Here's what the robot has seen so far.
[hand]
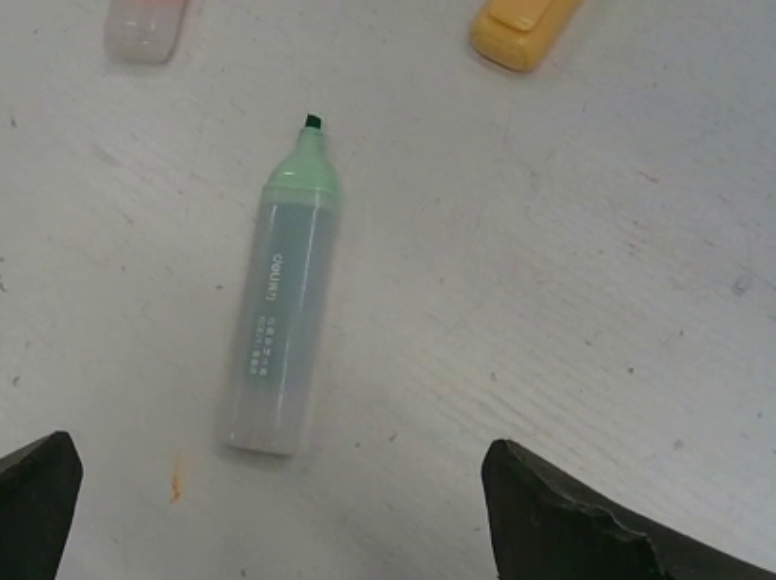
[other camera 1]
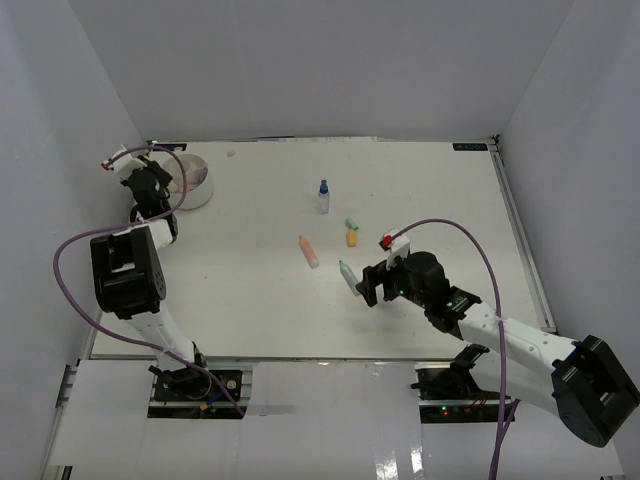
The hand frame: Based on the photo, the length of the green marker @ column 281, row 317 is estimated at 10.4 cm.
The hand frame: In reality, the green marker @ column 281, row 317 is 2.5 cm wide.
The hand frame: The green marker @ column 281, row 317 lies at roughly 21.3 cm from the camera.
